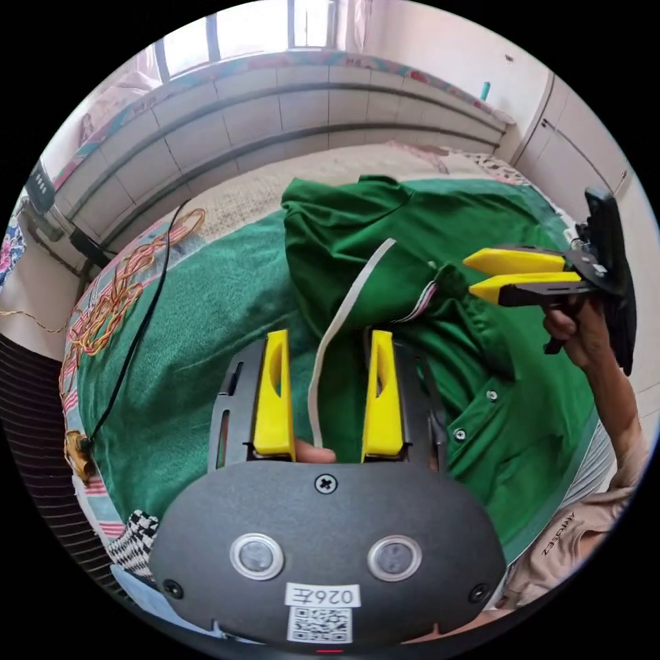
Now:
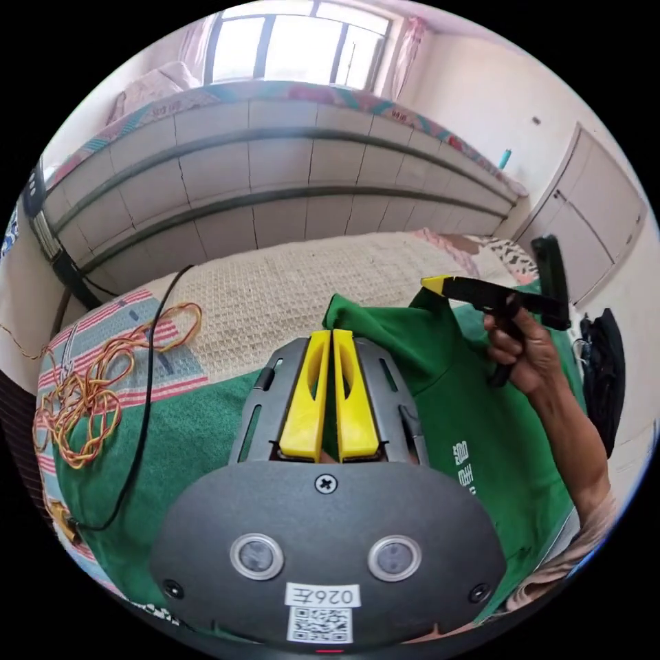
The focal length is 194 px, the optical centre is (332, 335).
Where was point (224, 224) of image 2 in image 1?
[214, 180]
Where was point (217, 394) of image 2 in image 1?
[216, 244]
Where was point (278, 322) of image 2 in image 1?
[261, 202]
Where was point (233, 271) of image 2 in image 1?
[226, 188]
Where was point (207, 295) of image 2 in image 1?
[207, 203]
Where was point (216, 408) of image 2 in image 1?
[215, 251]
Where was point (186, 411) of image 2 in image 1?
[193, 261]
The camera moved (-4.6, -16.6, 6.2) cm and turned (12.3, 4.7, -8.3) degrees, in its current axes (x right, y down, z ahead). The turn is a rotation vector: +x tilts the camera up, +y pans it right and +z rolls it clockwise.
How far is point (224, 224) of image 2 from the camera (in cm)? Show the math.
Same point in image 1: (214, 180)
Lens distortion: too large to triangulate
Depth ≈ 61.1 cm
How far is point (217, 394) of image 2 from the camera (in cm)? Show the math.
Same point in image 1: (216, 244)
Lens distortion: too large to triangulate
Depth ≈ 18.1 cm
